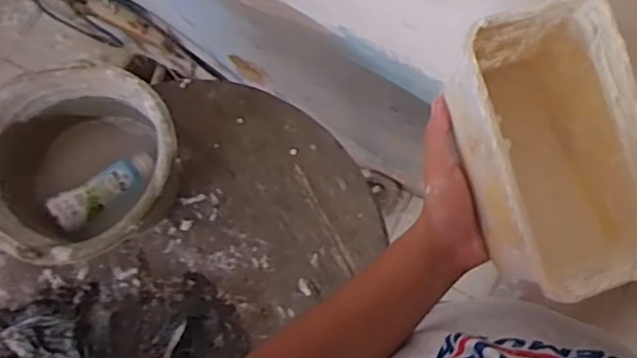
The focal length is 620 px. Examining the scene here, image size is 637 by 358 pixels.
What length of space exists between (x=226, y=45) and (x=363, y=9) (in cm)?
55.4

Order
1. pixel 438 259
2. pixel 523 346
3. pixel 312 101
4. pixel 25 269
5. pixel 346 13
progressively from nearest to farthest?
pixel 523 346, pixel 438 259, pixel 346 13, pixel 25 269, pixel 312 101

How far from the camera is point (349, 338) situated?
530 millimetres

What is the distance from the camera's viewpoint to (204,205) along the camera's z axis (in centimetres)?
94.8

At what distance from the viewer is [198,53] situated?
1464 millimetres

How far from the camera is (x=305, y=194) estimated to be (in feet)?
2.996

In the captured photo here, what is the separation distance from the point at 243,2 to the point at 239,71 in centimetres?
36.7

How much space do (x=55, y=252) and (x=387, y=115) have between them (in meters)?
0.654

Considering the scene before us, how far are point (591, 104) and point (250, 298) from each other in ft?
1.915

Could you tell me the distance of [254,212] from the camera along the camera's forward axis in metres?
0.932

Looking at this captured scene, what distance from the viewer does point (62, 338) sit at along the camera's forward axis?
36.99 inches

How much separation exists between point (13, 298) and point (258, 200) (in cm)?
37.9

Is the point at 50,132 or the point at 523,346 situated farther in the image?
the point at 50,132

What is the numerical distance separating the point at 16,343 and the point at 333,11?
2.146 ft

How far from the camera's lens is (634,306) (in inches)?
55.76

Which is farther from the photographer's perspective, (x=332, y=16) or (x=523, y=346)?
(x=332, y=16)

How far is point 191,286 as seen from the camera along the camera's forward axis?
36.43 inches

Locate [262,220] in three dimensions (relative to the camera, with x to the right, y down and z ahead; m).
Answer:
(-0.078, 0.061, 0.926)

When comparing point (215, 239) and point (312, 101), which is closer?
point (215, 239)

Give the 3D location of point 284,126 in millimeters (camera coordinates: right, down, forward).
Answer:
(-47, -78, 944)

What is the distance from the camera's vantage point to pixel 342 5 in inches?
33.82

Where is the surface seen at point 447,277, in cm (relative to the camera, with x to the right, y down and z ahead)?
(11.3, 8.6, 53.1)

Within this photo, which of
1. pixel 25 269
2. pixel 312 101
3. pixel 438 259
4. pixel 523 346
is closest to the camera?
pixel 523 346
